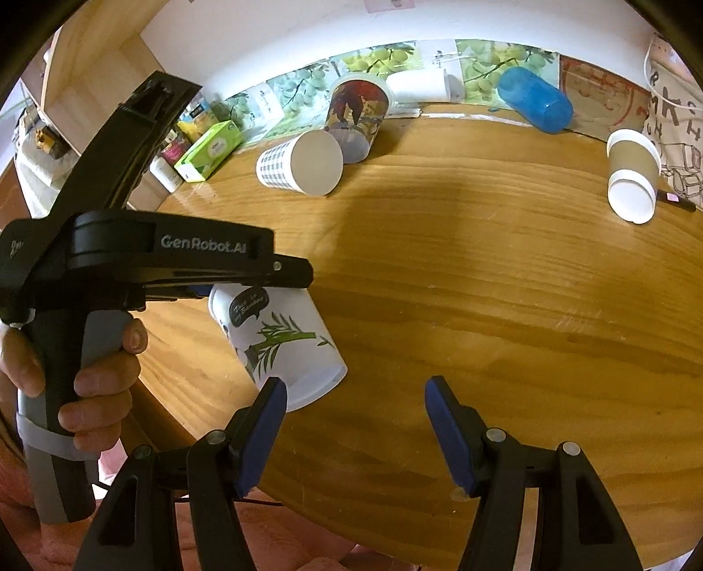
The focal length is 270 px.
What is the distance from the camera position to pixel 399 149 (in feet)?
0.96

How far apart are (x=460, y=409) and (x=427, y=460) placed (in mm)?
75

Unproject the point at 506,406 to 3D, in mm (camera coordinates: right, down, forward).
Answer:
(93, 71, 133)

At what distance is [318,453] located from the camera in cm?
15.4

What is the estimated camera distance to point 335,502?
0.13 meters

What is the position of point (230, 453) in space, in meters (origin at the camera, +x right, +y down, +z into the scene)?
(-0.038, 0.050, 0.066)

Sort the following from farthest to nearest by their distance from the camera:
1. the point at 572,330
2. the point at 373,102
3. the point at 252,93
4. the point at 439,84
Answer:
the point at 252,93 → the point at 439,84 → the point at 373,102 → the point at 572,330

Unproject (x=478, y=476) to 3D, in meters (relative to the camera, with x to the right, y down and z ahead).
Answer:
(0.036, 0.053, 0.057)

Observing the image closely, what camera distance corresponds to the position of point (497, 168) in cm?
23.3

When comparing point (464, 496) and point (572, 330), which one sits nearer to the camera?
point (464, 496)

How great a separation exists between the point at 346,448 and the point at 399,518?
2.29 inches

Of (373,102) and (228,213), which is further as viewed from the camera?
(228,213)

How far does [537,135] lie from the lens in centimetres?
24.5

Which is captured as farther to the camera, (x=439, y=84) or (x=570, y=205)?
(x=439, y=84)

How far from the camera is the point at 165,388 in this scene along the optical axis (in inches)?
8.98

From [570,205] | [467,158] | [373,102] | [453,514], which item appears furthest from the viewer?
[373,102]

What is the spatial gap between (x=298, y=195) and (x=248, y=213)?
0.07 m

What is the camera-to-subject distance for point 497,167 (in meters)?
0.23

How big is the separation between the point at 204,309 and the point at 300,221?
0.14 m

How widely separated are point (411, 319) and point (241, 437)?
137 mm

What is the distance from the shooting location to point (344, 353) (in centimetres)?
18.6

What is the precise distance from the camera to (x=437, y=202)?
0.758 feet

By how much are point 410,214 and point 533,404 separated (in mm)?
179
